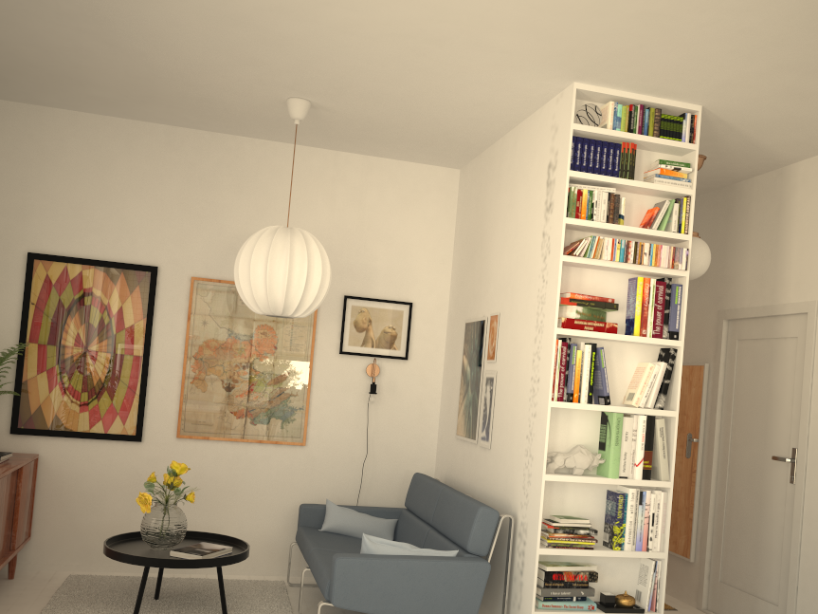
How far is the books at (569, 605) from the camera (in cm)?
421.4
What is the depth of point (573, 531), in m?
4.202
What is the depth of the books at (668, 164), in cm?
436.5
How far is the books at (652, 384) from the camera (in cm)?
430.7
